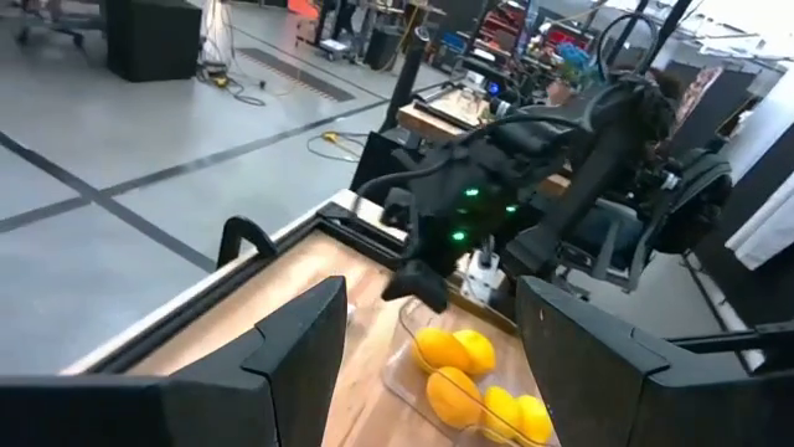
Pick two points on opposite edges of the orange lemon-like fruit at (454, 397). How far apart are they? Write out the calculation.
Physical size: about 5.9 cm
Opposite edges: (432, 408), (475, 387)
Size in pixels = sqrt((475 - 432)^2 + (408 - 387)^2) = 48 px
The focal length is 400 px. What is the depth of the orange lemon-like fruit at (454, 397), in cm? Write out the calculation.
Depth = focal length * physical size / size in pixels = 400 * 5.9 / 48 = 49.2 cm
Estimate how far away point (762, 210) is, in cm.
300.9
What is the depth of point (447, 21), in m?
4.904
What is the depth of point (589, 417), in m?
0.073
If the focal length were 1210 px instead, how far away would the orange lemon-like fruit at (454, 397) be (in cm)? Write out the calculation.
Depth = focal length * physical size / size in pixels = 1210 * 5.9 / 48 = 148.7 cm
